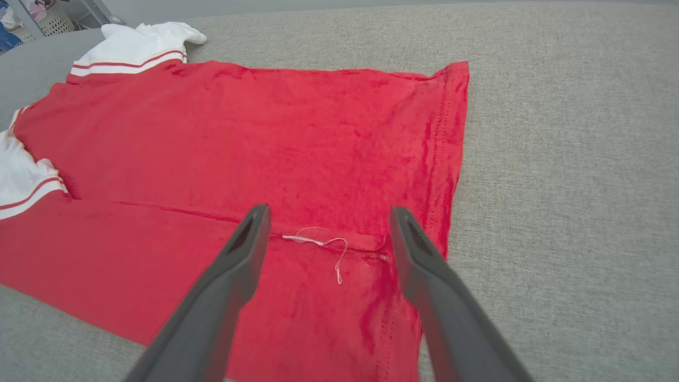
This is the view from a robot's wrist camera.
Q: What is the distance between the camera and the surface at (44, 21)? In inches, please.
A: 43.0 in.
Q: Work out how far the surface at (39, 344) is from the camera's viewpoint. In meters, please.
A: 0.192 m.
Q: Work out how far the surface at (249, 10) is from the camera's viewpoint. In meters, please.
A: 0.582 m.
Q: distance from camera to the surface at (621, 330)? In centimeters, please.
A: 15.3 cm.
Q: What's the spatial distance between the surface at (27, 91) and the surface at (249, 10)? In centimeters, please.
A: 40.0 cm.
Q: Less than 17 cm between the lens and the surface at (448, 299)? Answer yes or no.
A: Yes.
